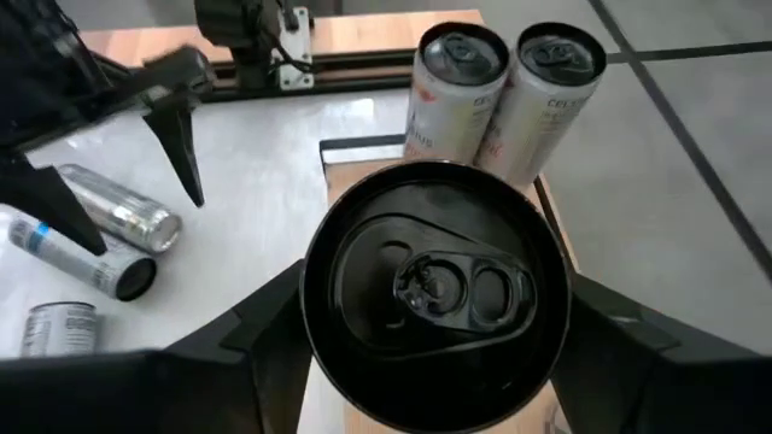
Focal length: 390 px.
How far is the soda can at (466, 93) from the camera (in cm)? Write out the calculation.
True size ≈ 5.3 cm
Opposite edges: (412, 88), (497, 97)
Size in the image = √((497 − 412)² + (97 − 88)²) = 85 px
Distance = focal length × true size ÷ size in the image = 390 × 5.3 ÷ 85 = 24.3 cm
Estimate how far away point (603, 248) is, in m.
1.43
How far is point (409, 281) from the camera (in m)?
0.09
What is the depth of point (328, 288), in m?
0.09
